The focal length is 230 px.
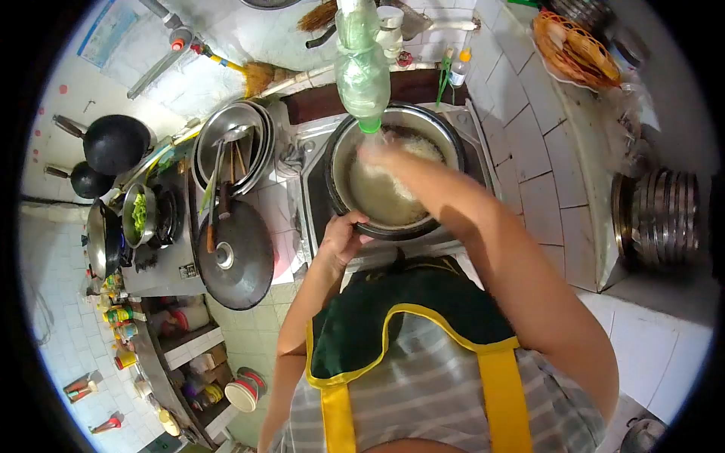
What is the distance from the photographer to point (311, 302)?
36.0 centimetres

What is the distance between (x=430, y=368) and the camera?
0.170 m

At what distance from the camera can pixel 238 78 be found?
514 mm

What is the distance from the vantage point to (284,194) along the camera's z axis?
0.683m

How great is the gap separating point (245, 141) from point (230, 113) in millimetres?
118

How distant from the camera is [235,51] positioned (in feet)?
1.350

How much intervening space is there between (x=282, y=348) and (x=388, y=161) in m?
0.365

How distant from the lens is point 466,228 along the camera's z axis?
268 mm

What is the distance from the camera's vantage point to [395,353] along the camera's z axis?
20.3 cm

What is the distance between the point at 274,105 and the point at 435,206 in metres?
0.756

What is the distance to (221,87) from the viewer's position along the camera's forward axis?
0.533 meters

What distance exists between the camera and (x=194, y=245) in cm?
60.9

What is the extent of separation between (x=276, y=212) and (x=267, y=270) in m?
0.203

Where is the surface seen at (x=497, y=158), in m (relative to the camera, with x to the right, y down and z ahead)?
(0.373, -0.208, 0.604)

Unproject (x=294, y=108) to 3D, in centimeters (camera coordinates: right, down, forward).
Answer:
(-27.3, -40.9, 69.2)

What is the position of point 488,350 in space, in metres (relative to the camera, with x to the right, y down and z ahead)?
(0.095, 0.101, 0.156)
